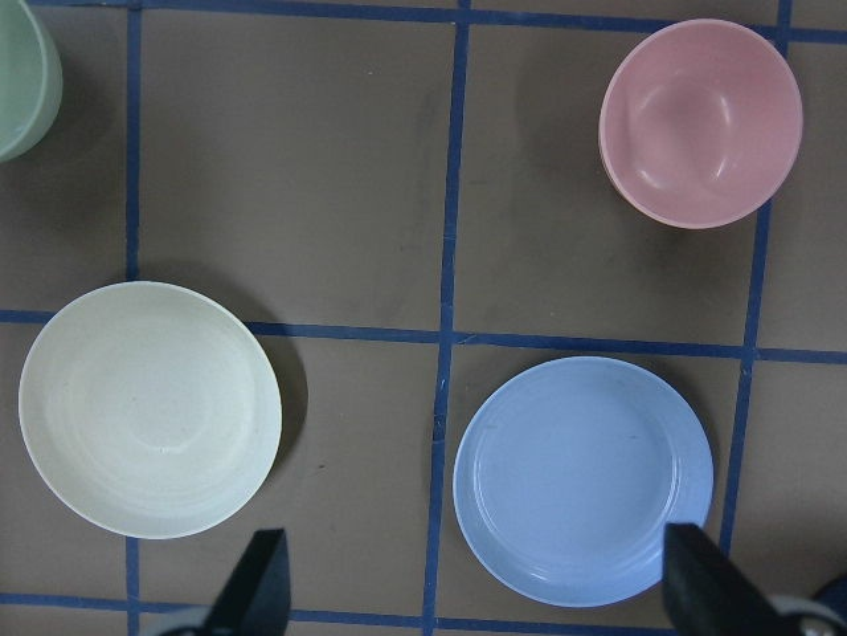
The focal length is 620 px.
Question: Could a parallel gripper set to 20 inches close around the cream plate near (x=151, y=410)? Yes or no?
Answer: yes

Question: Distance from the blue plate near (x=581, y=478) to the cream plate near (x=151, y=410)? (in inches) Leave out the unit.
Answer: 13.6

